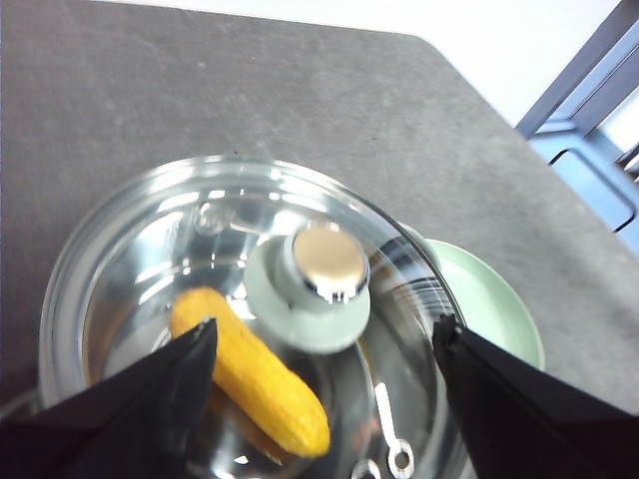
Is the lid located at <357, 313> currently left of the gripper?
No.
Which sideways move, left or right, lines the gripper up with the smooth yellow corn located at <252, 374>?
Left.
